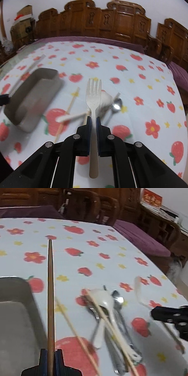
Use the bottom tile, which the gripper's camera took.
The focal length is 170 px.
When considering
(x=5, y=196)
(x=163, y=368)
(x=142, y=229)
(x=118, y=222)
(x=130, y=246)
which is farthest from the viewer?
(x=142, y=229)

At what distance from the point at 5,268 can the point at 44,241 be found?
188 millimetres

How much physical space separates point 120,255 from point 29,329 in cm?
43.3

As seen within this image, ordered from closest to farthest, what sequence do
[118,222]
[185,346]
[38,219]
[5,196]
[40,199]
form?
[185,346] → [38,219] → [5,196] → [40,199] → [118,222]

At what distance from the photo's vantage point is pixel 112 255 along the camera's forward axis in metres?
0.567

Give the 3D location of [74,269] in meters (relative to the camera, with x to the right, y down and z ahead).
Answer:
(-0.047, -0.030, 0.421)

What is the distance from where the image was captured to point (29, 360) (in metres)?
0.207

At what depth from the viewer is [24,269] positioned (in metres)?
0.361

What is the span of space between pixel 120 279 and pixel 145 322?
0.142 metres

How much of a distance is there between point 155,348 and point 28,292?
0.853 ft

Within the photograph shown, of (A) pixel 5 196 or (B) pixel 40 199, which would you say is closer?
(A) pixel 5 196

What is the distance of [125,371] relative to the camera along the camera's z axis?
0.249 meters

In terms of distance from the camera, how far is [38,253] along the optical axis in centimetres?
43.3

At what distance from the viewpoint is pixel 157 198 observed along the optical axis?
1660 millimetres

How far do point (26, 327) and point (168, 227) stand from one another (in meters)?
1.447

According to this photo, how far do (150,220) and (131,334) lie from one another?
1430mm

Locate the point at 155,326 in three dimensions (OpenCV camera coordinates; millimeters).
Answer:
(143, 92, 365)

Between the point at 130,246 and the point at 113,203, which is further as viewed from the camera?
the point at 113,203

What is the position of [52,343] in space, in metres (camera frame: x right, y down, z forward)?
(-0.031, 0.047, 0.123)

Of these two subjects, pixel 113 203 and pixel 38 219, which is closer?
pixel 38 219

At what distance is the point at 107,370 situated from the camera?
9.47 inches

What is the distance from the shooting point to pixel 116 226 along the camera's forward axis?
1.221 m

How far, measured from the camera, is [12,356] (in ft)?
0.656
